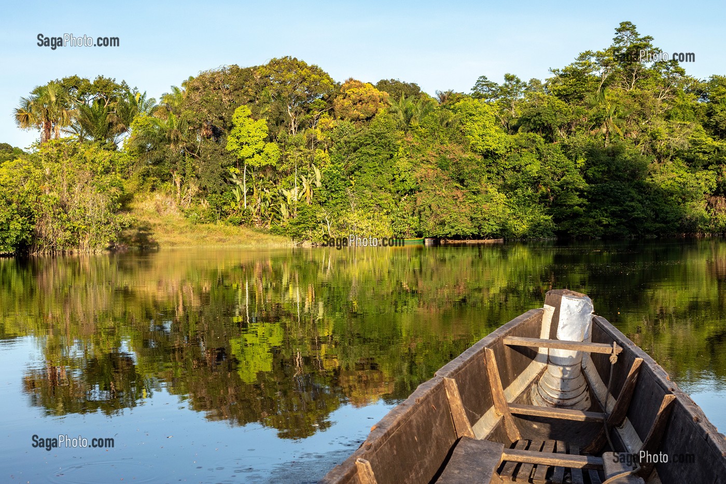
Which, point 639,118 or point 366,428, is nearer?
point 366,428

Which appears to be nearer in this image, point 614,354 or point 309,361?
point 614,354

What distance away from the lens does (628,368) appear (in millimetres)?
5625

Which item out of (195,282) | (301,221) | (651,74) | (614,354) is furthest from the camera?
(651,74)

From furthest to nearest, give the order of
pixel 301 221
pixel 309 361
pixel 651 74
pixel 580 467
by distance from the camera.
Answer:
1. pixel 651 74
2. pixel 301 221
3. pixel 309 361
4. pixel 580 467

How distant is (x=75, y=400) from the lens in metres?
7.83

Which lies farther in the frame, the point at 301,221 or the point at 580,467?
the point at 301,221

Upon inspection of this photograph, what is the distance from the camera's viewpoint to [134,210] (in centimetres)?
4641

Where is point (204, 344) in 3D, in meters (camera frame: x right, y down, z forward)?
(-2.74, 1.78, 11.17)

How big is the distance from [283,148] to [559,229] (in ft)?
68.6

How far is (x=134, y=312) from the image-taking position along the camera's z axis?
14.9m

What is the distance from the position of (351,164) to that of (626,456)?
42.6 meters

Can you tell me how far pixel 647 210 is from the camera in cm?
4522

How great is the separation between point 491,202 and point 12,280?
31873mm

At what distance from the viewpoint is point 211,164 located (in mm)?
46125

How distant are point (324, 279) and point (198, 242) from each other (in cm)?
2400

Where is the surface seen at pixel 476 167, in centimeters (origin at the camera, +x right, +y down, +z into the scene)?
(803, -529, 4575)

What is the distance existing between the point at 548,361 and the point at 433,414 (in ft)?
11.2

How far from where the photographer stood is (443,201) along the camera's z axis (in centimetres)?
4462

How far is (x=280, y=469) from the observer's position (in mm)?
5641

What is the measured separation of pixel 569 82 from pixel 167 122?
31.4 metres

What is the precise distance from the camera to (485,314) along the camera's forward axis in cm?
1394

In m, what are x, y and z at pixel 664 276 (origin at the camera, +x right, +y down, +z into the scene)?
(9.84, 1.12, 21.11)
